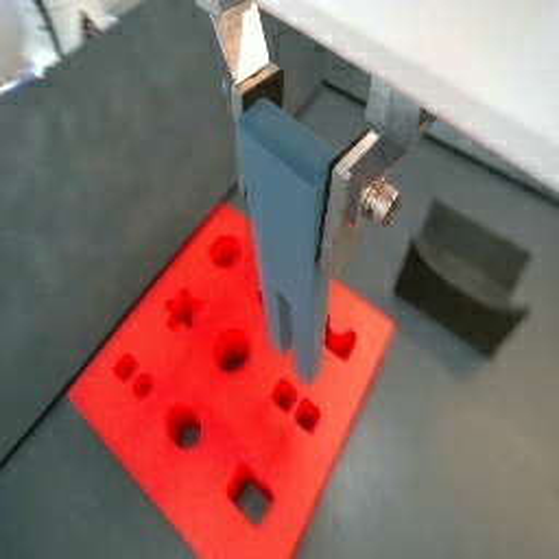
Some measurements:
How far is point 263,492 from where the picture was taken?
31.2 centimeters

Depth of point 490,177 minus depth of the red block at 164,350?
15.7 centimeters

Depth comparison between point 42,459 and point 429,156: which is farther?
point 429,156

